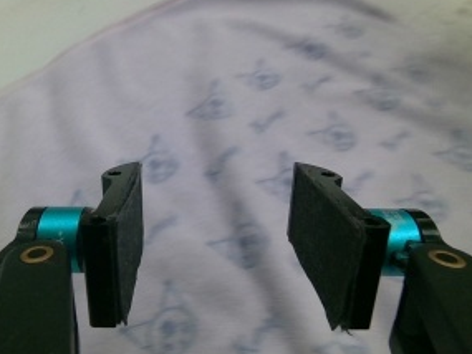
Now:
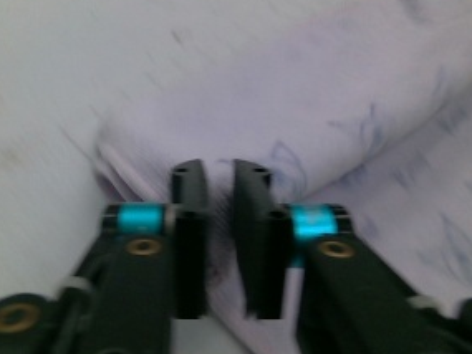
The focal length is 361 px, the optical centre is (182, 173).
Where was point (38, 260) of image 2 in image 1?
out of view
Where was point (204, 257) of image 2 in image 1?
on the gripper
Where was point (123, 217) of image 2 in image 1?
on the gripper
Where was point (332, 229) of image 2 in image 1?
on the gripper
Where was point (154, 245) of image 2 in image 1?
on the gripper
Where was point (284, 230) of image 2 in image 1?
on the gripper
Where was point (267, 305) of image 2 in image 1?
on the gripper
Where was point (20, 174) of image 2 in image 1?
out of view
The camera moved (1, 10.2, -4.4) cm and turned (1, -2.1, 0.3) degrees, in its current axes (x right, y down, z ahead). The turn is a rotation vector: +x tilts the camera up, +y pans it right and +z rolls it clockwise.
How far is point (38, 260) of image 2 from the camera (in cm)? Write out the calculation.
In image 1: out of view, so can't triangulate
Depth by eye: about 13.7 cm
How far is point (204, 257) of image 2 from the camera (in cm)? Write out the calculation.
In image 1: it moves with the camera, so can't triangulate
Depth by eye: about 8.2 cm
